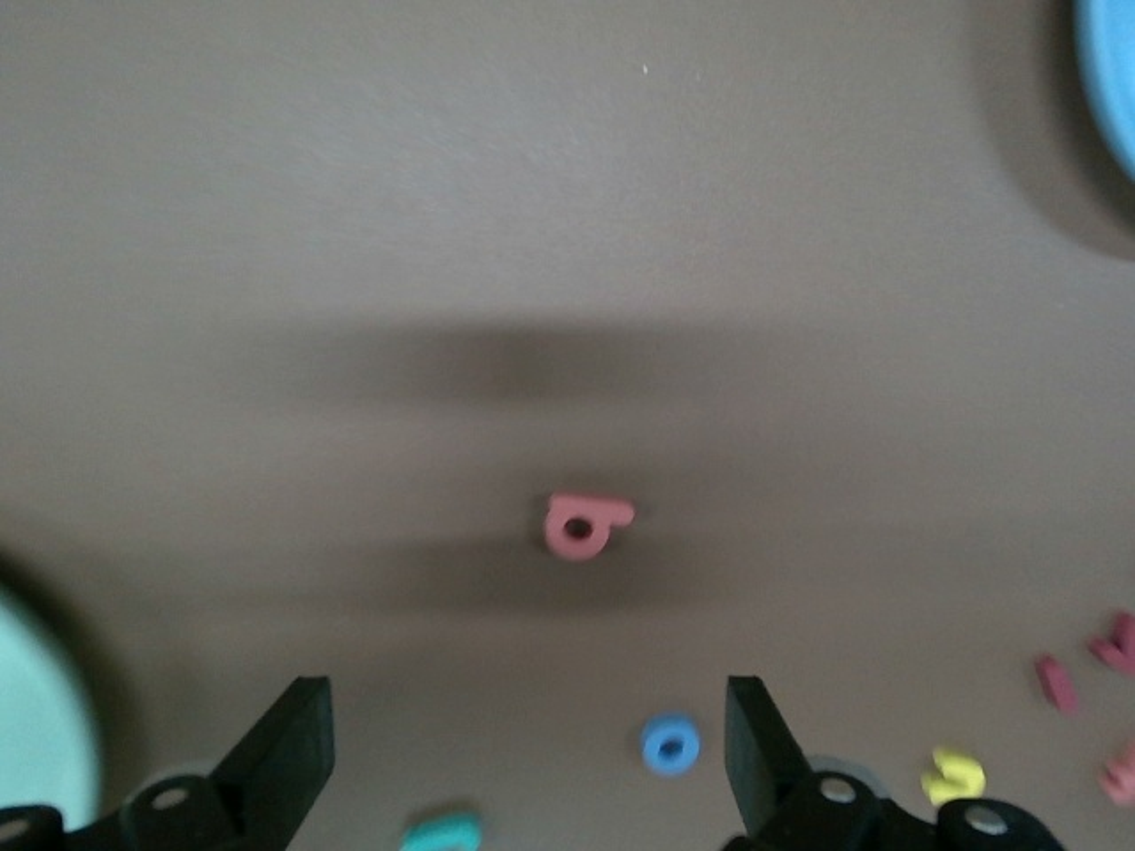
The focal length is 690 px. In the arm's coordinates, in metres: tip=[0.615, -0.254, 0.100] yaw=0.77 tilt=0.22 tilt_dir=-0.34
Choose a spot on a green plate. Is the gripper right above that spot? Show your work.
Green plate: pixel (31, 729)
Spot straight below the gripper: (518, 515)
Error right in the image ≈ -0.190 m
Error up in the image ≈ -0.072 m
Image right, in the arm's axes = (cos(yaw), sin(yaw)) = (cos(0.77), sin(0.77)) = (0.718, 0.696)
Image up, in the arm's axes = (-sin(yaw), cos(yaw)) = (-0.696, 0.718)
Move = error right × image right + error up × image up = -0.190 × (0.718, 0.696) + (-0.072) × (-0.696, 0.718) = (-0.086, -0.184) m
Goal = tip + move = (0.615, -0.254) + (-0.086, -0.184) = (0.529, -0.438) m
Distance to move = √((-0.086)² + (-0.184)²) = 0.203 m
Lined up (within 0.02 m)? 0.203 ≥ 0.02, so no
